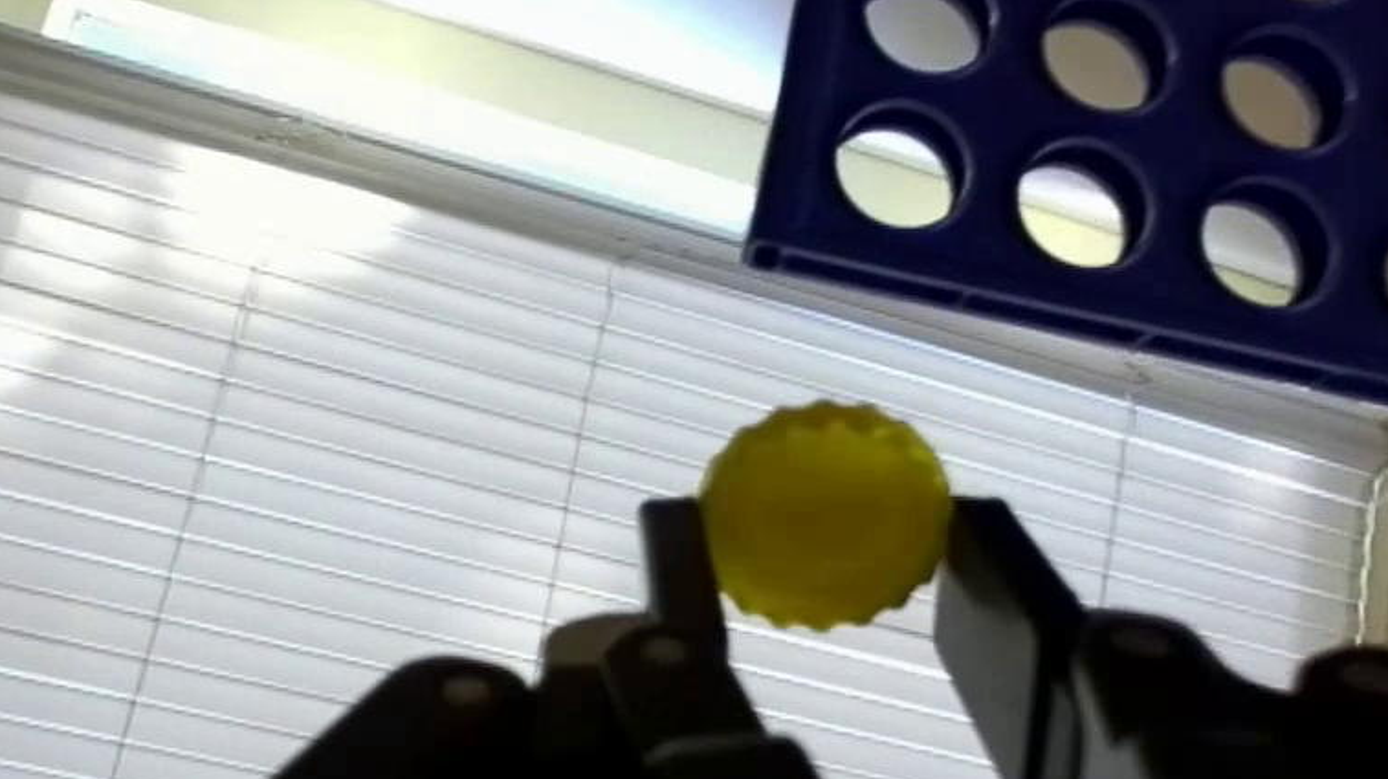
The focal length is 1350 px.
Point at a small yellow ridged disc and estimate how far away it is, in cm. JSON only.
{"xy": [822, 479], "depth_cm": 15.6}
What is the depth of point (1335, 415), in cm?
83.8
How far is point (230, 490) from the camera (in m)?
0.697
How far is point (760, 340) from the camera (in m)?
0.773
